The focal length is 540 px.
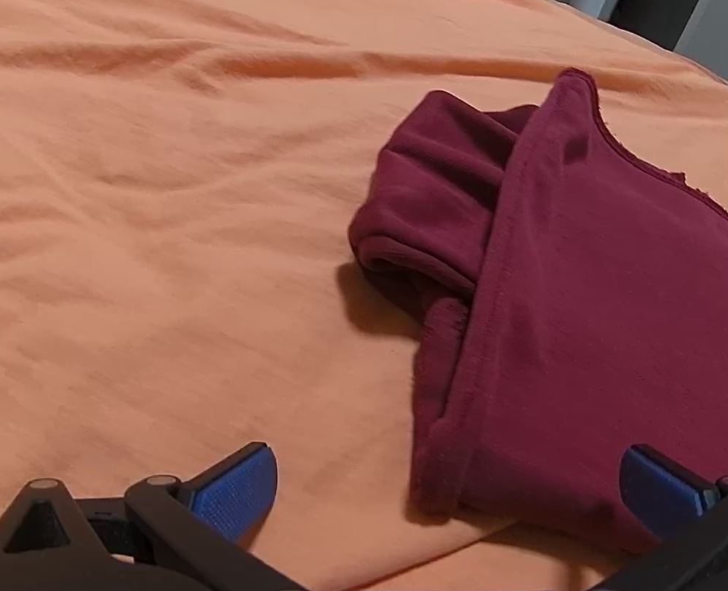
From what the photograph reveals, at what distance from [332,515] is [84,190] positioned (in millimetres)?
192

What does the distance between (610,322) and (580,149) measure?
114mm

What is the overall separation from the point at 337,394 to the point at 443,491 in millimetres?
46

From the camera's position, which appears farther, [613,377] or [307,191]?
[307,191]

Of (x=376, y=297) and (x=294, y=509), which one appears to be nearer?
(x=294, y=509)

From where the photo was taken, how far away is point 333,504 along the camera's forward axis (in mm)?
149

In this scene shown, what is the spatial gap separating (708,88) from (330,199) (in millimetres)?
567

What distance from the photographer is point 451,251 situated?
20.6 centimetres

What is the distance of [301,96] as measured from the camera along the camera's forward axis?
0.318 metres

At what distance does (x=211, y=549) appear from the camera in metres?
0.076

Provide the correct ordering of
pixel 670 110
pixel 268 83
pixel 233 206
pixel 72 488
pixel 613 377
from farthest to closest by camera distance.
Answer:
pixel 670 110 → pixel 268 83 → pixel 233 206 → pixel 613 377 → pixel 72 488

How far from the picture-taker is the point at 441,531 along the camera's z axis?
151 millimetres

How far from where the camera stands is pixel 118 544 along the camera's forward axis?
88 millimetres

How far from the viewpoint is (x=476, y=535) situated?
152 mm

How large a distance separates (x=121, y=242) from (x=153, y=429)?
104 mm

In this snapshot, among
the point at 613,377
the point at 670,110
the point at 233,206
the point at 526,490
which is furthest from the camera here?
the point at 670,110

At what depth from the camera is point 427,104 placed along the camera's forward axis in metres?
0.282

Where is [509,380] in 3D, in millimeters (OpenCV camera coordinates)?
(50, 30, 183)

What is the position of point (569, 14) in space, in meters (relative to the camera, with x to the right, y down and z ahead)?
(0.274, -0.399, 0.648)

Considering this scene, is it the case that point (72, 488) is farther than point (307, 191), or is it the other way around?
point (307, 191)

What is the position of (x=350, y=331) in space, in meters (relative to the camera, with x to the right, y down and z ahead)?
(-0.005, 0.013, 0.196)

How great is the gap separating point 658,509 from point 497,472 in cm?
5.9

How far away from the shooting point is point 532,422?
17.3 cm
